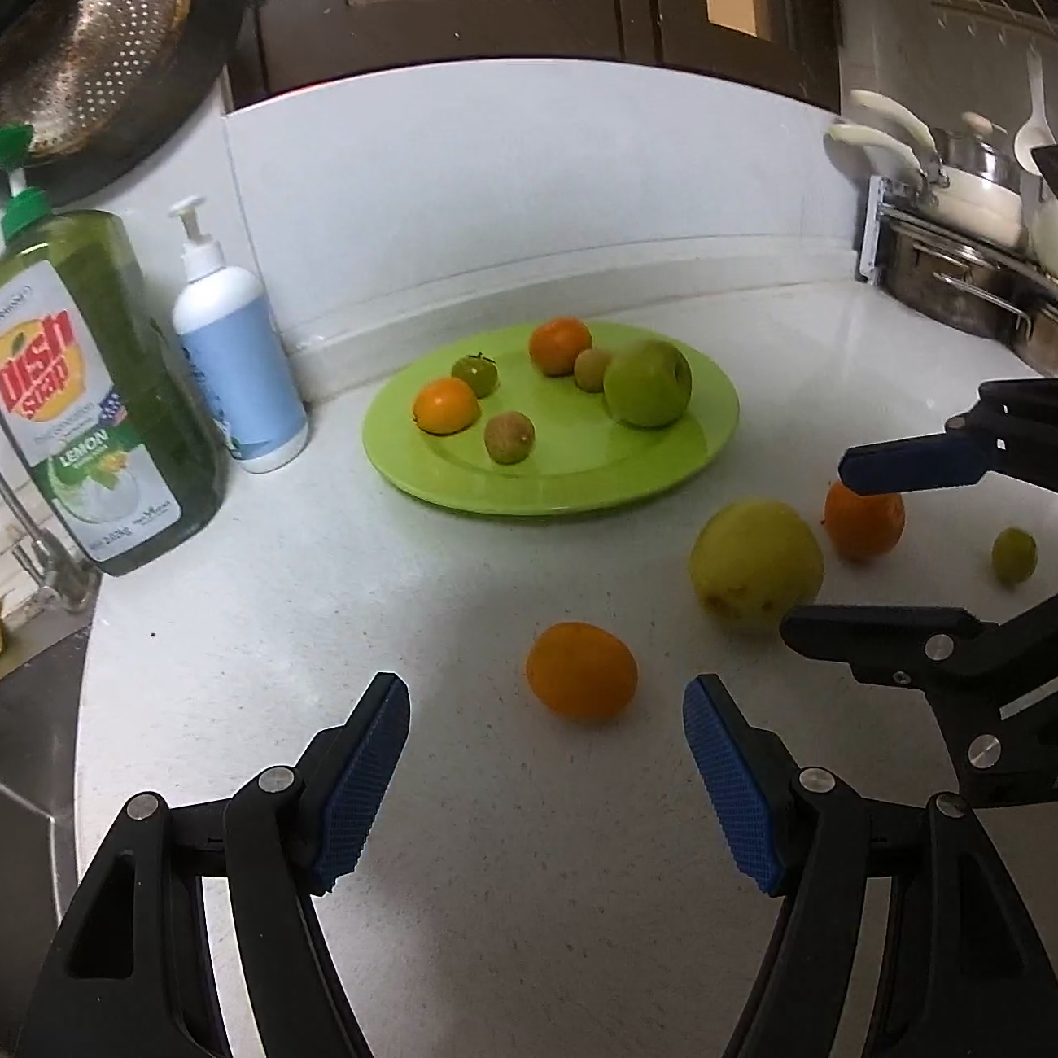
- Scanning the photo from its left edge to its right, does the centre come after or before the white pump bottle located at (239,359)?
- after
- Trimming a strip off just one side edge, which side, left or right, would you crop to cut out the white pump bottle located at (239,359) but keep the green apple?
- left
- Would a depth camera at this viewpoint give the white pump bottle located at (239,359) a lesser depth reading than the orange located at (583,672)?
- no
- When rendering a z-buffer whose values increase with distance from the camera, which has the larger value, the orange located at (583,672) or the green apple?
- the green apple
